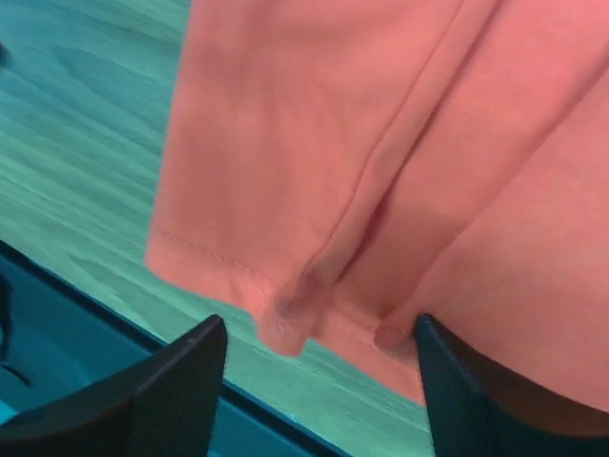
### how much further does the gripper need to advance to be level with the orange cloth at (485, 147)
Approximately 2.9 cm.

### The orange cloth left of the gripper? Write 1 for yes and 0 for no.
0

